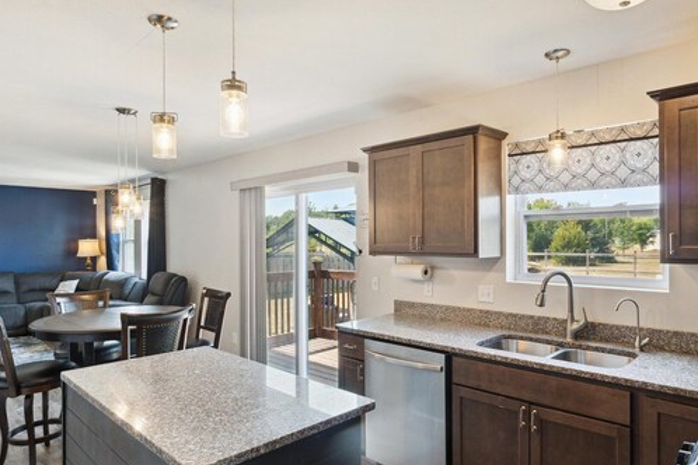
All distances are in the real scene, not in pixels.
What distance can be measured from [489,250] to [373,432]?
1359mm

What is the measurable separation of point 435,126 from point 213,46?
159 centimetres

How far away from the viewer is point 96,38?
2.38 meters

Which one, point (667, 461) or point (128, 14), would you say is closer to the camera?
point (667, 461)

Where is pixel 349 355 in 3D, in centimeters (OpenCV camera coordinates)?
(1, 80, 300)

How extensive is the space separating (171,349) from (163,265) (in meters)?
3.59

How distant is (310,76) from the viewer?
2.86 m

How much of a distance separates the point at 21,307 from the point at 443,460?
7159 mm

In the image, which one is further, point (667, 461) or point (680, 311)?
point (680, 311)

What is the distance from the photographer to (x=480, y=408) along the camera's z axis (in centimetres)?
234

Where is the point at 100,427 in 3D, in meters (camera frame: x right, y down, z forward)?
(-0.87, 0.69, 1.65)

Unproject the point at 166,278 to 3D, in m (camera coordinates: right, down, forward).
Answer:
(-2.32, 0.59, 6.04)

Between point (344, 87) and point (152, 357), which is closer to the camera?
point (152, 357)

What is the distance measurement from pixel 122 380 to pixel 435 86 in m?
2.37

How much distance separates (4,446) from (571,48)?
414cm

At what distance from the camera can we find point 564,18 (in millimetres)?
2085

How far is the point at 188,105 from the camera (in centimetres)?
348

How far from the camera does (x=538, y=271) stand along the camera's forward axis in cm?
293

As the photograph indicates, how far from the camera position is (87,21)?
221 centimetres

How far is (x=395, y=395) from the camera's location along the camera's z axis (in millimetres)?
2723

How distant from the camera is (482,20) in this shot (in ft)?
6.93

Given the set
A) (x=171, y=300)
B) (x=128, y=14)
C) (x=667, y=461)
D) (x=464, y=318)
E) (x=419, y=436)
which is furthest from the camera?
(x=171, y=300)

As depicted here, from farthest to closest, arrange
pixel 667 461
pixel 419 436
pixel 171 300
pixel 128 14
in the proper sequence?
pixel 171 300
pixel 419 436
pixel 128 14
pixel 667 461
